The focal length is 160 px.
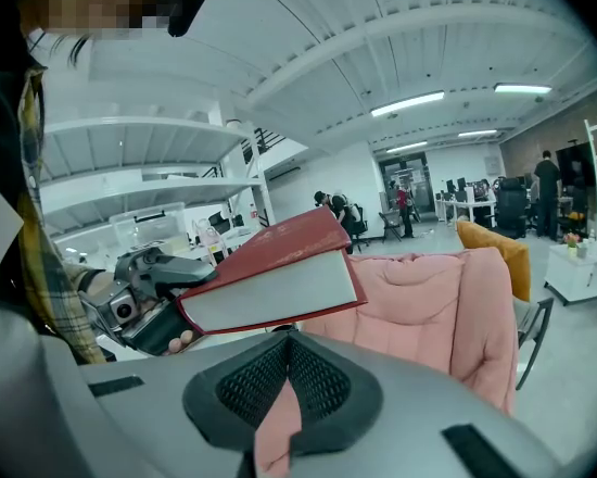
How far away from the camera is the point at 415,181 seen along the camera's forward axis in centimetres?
463.8

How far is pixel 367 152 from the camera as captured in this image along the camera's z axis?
411.4cm

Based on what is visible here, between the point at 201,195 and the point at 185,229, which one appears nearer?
the point at 185,229

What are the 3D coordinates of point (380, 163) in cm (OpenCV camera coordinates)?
(275.3, -254.7, 501.9)

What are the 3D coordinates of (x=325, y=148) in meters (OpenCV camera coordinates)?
(0.714, -2.397, 4.062)

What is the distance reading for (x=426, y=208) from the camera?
182.21 inches

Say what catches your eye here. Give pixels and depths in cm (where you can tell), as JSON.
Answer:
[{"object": "pink chair", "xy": [430, 303], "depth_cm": 41.7}, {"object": "book", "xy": [268, 280]}]

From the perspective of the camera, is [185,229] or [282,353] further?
[185,229]

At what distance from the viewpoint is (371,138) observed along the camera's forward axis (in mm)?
4153

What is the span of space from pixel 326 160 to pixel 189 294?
17.069 feet

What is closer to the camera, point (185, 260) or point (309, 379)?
point (309, 379)

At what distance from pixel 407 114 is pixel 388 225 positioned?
270.6 cm

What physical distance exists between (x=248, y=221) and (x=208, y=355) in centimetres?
140.7

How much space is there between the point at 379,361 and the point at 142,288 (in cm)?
26.0

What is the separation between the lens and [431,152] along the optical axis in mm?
4196

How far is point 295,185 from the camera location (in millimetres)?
5264

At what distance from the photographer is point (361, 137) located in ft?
13.021

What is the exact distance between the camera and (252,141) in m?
1.304
